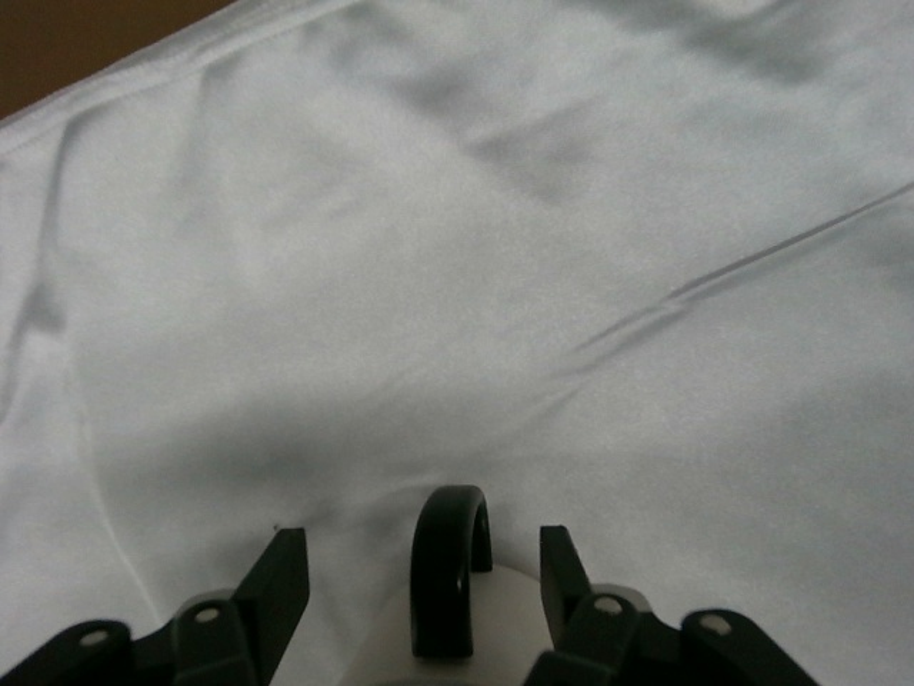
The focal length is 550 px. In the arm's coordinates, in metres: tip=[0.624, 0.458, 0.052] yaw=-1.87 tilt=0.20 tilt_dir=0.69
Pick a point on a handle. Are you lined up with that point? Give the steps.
Handle: at (450, 565)
Where the gripper would land: (423, 546)
Error right in the picture ≈ 0.012 m
Error up in the picture ≈ 0.003 m
Picture right, in the arm's axes = (cos(yaw), sin(yaw)) = (cos(-1.87), sin(-1.87)) = (-0.295, -0.956)
Picture up, in the arm's axes = (-sin(yaw), cos(yaw)) = (0.956, -0.295)
Move = error right · picture right + error up · picture up = 0.012 · (-0.295, -0.956) + 0.003 · (0.956, -0.295) = (-0.001, -0.012) m
New position = tip + move = (0.624, 0.458) + (-0.001, -0.012) = (0.623, 0.446) m
Length of the move = √((-0.001)² + (-0.012)²) = 0.012 m
Lined up (within 0.02 m)? 0.012 < 0.02, so yes
